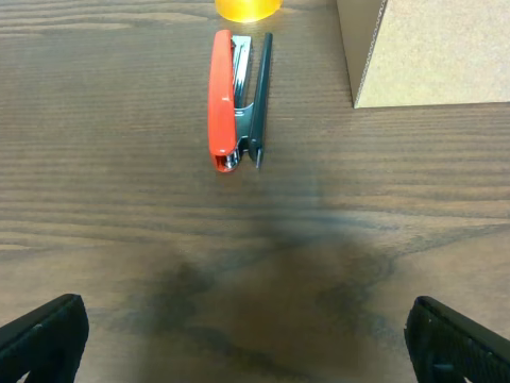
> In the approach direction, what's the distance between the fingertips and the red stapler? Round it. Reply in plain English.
Looking down the gripper's axis, the fingertips are behind the red stapler by 0.13 m.
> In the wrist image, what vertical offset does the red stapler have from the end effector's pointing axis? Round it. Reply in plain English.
The TCP, moving up or down in the tool frame to center on the red stapler, needs to go 0.02 m up.
